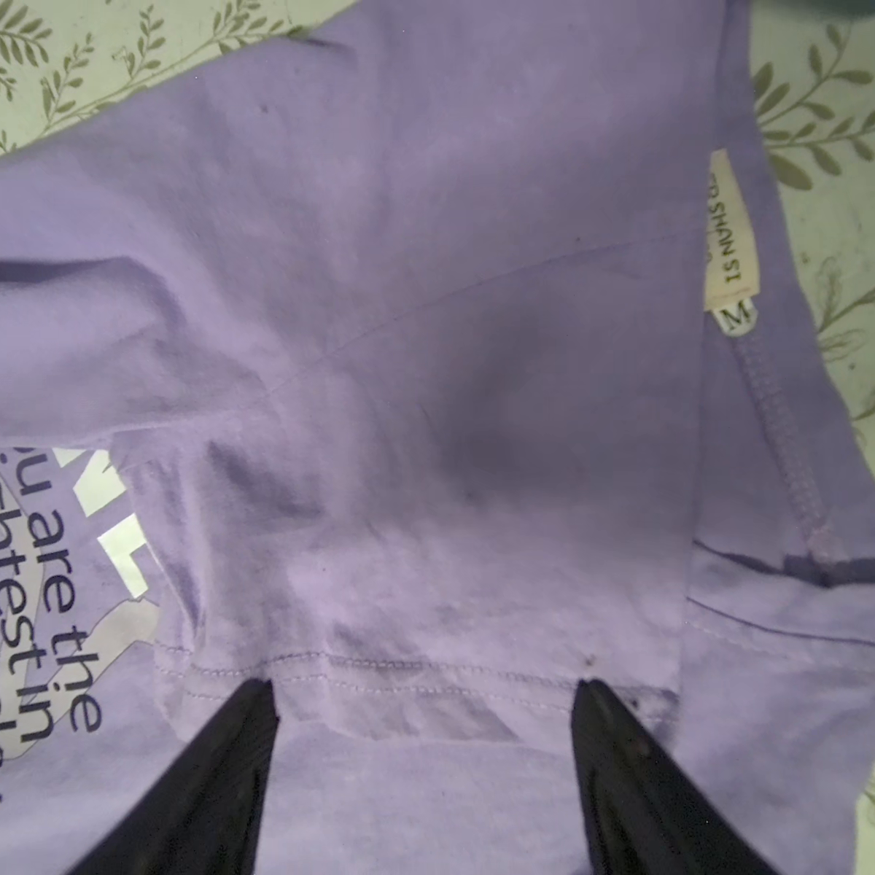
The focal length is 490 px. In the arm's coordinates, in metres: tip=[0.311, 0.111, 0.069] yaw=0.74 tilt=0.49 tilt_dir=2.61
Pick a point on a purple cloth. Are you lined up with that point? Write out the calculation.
Purple cloth: pixel (335, 284)
Going straight down, the gripper lands at: (451, 599)
Gap right in the image ≈ -0.035 m
Gap up in the image ≈ 0.092 m
Image right, in the arm's axes = (cos(yaw), sin(yaw)) = (cos(0.74), sin(0.74)) = (0.738, 0.674)
Image up, in the arm's axes = (-sin(yaw), cos(yaw)) = (-0.674, 0.738)
Move = gap right × image right + gap up × image up = -0.035 × (0.738, 0.674) + 0.092 × (-0.674, 0.738) = (-0.088, 0.044) m
Goal = tip + move = (0.311, 0.111) + (-0.088, 0.044) = (0.223, 0.155) m
Distance to move = √((-0.088)² + 0.044²) = 0.098 m
Lined up (within 0.02 m)? 0.098 ≥ 0.02, so no
